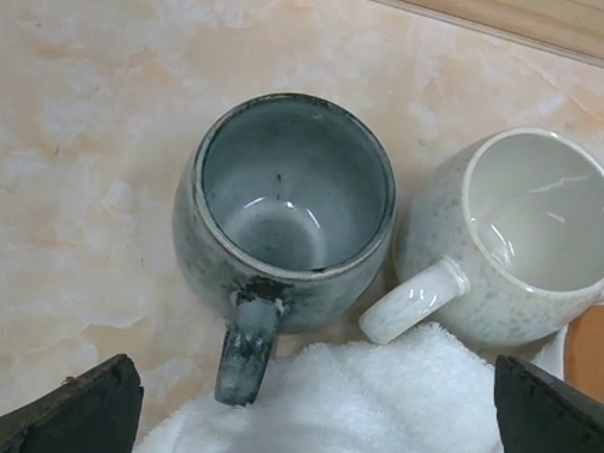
The white mug at (511, 234) lands on which side, left or right, if the image is flipped top-to-bottom?
A. right
B. left
Answer: A.
A cursor meant for the grey mug at (287, 192) was placed on the white mug at (511, 234) by mistake. Which direction, as seen in this photo, corrects it: left or right?
A. left
B. right
Answer: A.
